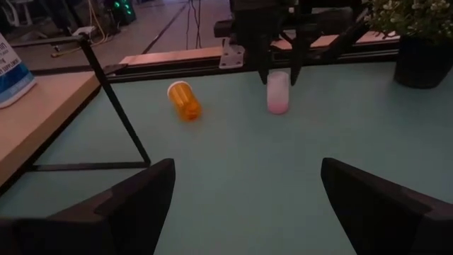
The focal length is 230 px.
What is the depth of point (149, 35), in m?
3.254
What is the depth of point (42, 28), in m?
3.393
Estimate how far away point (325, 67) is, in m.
0.454
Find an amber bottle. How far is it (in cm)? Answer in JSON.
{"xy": [185, 100], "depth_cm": 37.2}
